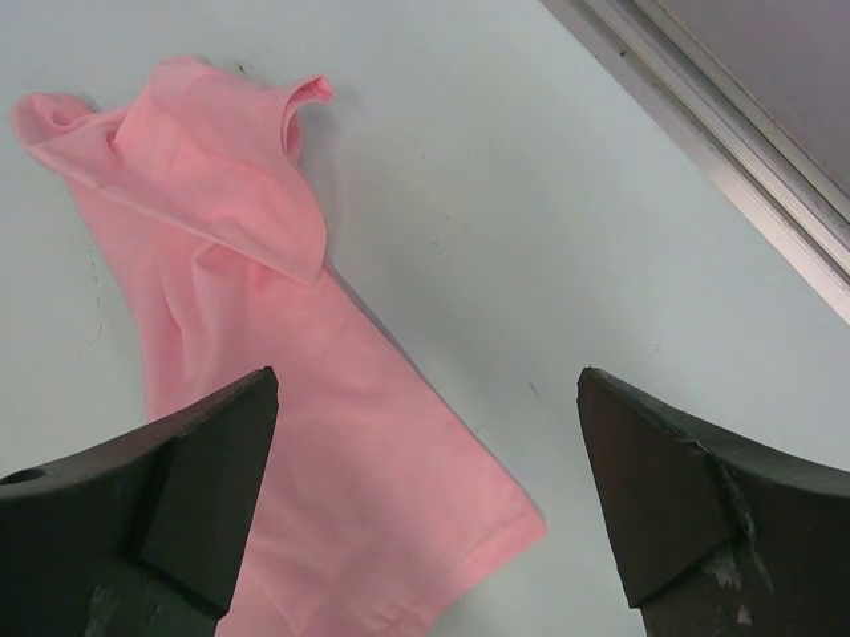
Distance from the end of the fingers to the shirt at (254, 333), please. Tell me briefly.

22.5 centimetres.

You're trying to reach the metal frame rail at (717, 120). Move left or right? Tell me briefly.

Right, no doubt.

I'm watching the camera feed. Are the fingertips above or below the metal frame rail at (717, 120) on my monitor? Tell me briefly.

In the shot, the fingertips are below the metal frame rail at (717, 120).

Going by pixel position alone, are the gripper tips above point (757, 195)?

No.

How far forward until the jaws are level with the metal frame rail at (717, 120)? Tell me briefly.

Roughly 22.3 centimetres.

